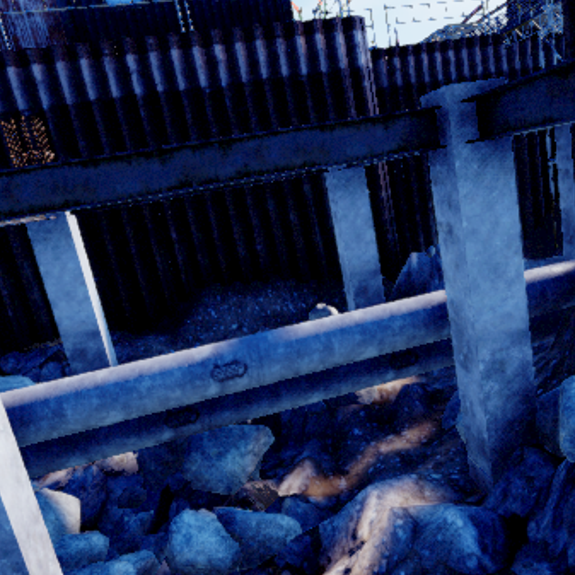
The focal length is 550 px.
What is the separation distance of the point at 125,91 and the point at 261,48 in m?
3.39

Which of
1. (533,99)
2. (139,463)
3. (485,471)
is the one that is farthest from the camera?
(139,463)

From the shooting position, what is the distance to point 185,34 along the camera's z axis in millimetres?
13602

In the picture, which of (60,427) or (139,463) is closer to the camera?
(60,427)

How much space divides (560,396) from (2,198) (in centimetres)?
505

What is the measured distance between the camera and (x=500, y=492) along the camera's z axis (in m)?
5.29

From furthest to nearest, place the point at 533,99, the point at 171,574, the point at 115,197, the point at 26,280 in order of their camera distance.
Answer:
the point at 26,280, the point at 171,574, the point at 115,197, the point at 533,99

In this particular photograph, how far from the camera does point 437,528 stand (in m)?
4.82

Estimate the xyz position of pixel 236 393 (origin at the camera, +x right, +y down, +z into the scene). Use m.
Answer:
(-0.66, 1.48, 7.69)

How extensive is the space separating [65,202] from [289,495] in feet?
15.6

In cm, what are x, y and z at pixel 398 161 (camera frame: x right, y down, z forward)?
(394, -435, 1875)

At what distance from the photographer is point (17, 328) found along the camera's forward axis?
46.0ft

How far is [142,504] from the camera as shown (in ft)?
27.3

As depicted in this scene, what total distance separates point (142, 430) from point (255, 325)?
6405 millimetres

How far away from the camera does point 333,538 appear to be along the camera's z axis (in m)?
6.12

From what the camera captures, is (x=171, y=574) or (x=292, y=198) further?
(x=292, y=198)

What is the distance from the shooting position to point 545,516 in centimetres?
461

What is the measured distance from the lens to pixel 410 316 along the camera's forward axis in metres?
7.25

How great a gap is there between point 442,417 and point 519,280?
3.59 m

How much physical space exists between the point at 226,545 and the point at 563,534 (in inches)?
147

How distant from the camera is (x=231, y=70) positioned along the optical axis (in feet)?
45.6

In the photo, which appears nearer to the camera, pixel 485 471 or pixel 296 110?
pixel 485 471

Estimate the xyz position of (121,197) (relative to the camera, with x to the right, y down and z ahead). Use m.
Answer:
(-1.34, -0.75, 4.86)
